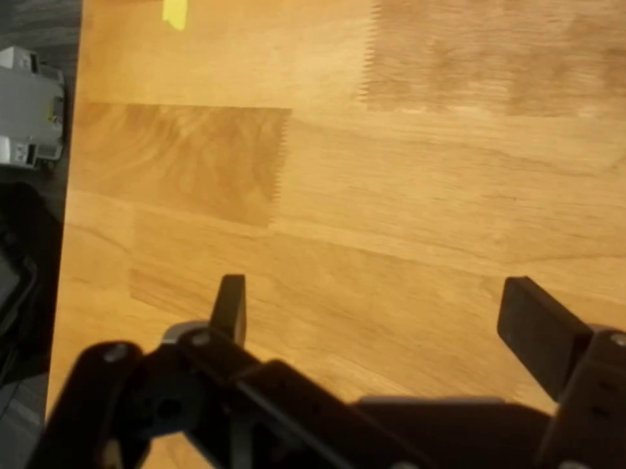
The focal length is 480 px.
Q: Depth order question: does point 85,163 come after point 351,186 going away from the camera?
A: Yes.
Q: is the camera less than 60 cm away from point 293,124
A: Yes.
Q: How far back is point 264,178 relative to point 531,346, as seen by the camera?
A: About 16.6 cm.
Q: camera to point 334,43 distance pls
A: About 28.2 cm.
